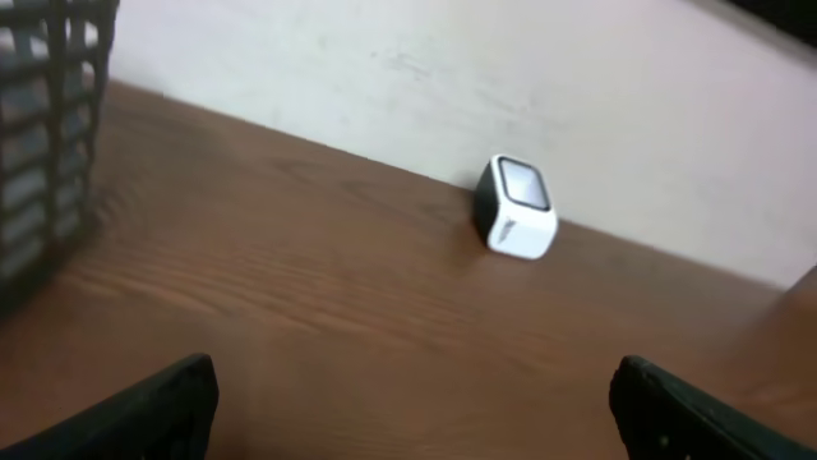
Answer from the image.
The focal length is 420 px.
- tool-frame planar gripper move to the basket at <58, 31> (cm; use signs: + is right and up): (-15.1, 7.1)
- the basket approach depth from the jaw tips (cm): 12.5
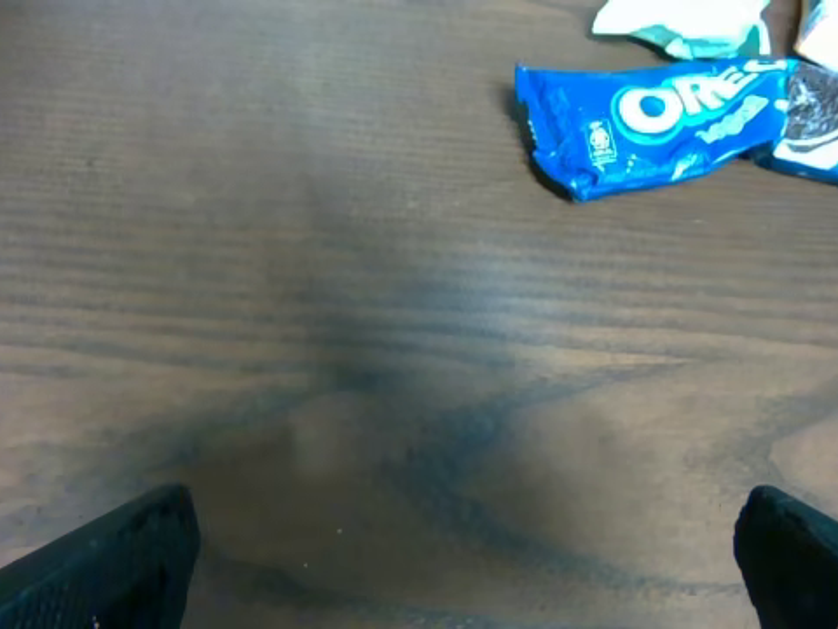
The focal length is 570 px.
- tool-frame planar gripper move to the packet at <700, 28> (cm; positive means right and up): (10.7, 7.7)
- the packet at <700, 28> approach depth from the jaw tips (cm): 21.4
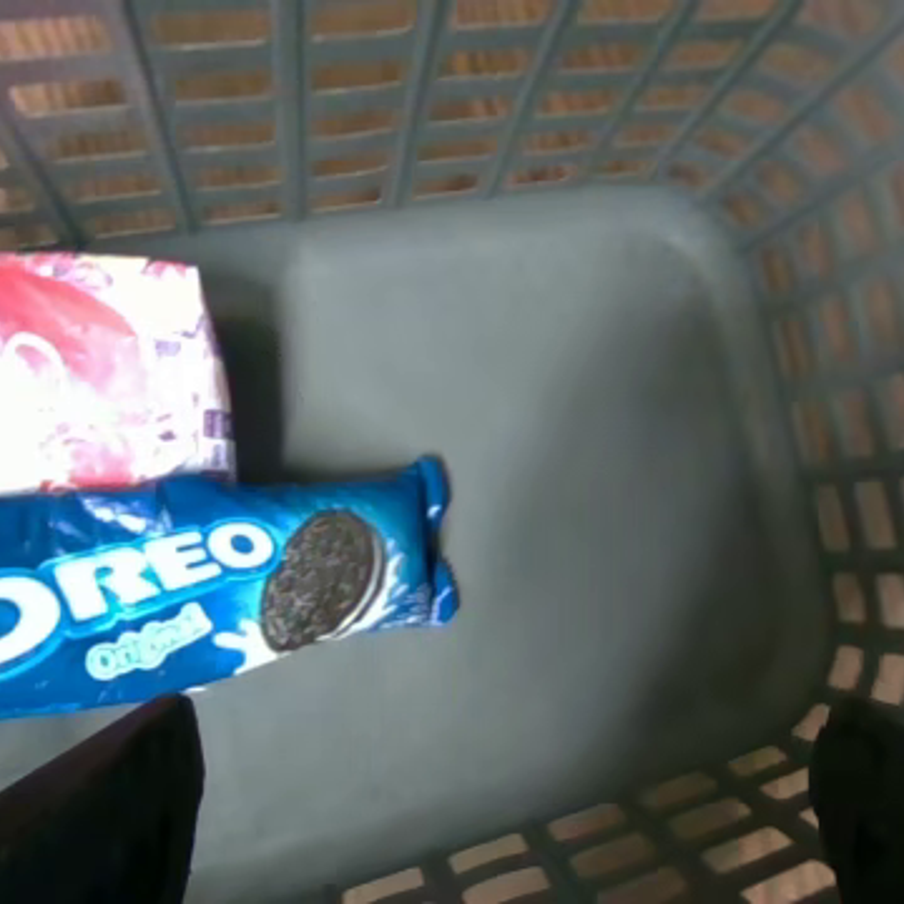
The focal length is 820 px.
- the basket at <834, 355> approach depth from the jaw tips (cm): 22.3
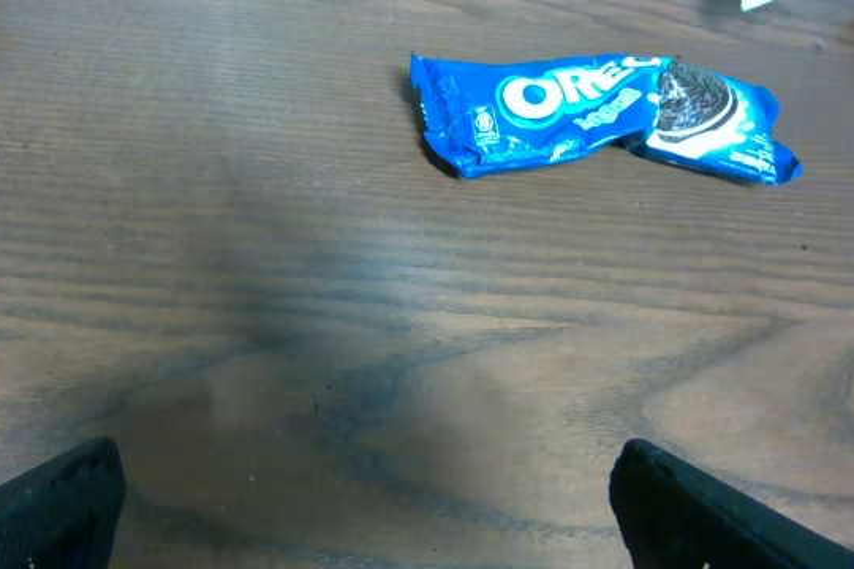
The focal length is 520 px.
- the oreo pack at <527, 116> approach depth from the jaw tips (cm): 15.6
